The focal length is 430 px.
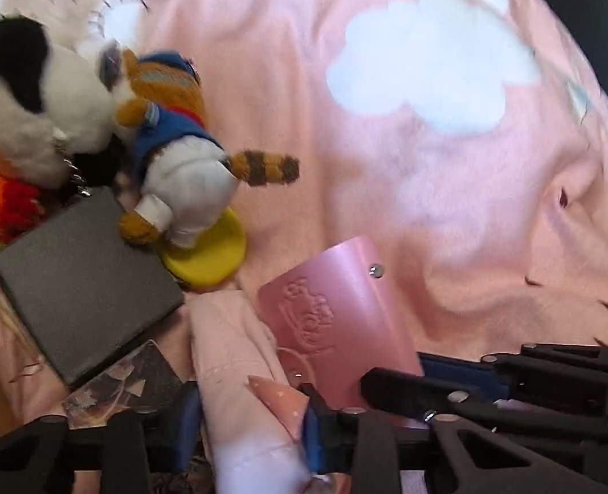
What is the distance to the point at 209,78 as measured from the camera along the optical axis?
268 mm

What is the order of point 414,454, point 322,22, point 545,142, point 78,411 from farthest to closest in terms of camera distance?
point 322,22
point 545,142
point 78,411
point 414,454

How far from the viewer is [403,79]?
24.4 centimetres

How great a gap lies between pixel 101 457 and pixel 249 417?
59mm

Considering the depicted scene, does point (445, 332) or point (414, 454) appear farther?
point (445, 332)

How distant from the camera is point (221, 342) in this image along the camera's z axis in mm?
152

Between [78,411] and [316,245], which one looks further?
[316,245]

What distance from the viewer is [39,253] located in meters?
0.17

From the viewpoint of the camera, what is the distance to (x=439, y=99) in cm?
24.0

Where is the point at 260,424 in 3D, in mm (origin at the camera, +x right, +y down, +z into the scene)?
(-13, 54, 122)

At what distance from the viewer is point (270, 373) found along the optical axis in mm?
142

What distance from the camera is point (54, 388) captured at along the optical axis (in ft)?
0.58

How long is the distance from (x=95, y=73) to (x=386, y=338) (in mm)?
183

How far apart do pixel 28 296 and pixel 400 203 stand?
20.8cm

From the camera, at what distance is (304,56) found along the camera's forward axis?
26.6cm

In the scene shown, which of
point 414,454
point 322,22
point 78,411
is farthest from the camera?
point 322,22

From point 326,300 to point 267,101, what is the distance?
14.3 centimetres

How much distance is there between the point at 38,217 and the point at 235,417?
0.455 ft

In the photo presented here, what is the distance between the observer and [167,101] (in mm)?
201

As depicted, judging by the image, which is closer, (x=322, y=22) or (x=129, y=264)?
(x=129, y=264)

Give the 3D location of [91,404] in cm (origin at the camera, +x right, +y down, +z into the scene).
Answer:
(-9.6, 7.1, 16.6)

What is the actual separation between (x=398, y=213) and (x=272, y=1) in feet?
0.55

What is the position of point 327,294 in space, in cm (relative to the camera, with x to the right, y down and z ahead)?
(1.1, 2.1, 18.9)
